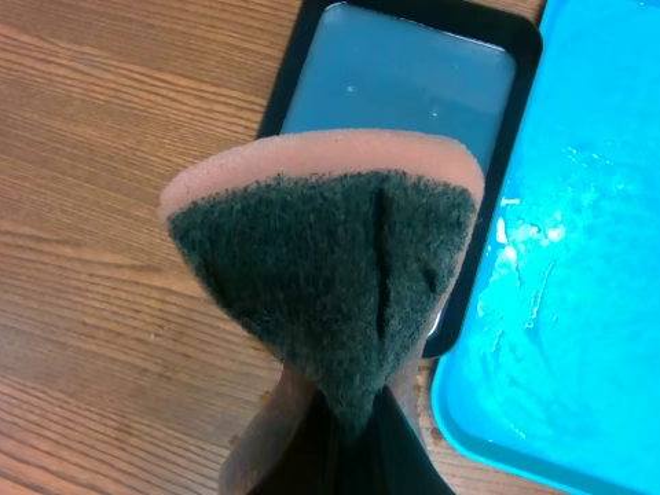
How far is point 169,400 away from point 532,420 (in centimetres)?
28.6

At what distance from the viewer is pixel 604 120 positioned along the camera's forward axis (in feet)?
1.16

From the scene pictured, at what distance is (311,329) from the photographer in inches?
3.19

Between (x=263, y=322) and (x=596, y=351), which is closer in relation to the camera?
(x=263, y=322)

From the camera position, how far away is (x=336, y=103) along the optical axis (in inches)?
14.54

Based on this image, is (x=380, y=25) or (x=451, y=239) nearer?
(x=451, y=239)

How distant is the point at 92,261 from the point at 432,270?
1.194 feet

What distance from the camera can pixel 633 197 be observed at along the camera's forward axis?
346mm

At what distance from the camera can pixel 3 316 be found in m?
0.38

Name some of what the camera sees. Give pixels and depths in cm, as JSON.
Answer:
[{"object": "table", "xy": [48, 206], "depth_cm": 38.5}, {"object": "wet turquoise tray", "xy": [626, 275], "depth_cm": 34.1}, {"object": "dark tray", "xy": [521, 94], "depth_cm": 35.1}, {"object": "sponge", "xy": [322, 261], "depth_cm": 7.8}]

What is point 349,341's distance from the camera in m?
0.08

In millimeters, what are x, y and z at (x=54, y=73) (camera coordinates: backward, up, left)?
(-396, 151, 238)

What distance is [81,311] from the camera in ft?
1.23

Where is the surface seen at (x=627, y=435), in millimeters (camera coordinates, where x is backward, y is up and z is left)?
(-330, -145, -230)

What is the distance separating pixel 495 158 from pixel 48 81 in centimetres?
38.5

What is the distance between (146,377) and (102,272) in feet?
0.30

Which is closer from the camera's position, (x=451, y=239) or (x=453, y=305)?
(x=451, y=239)

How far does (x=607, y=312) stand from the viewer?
33.9 centimetres
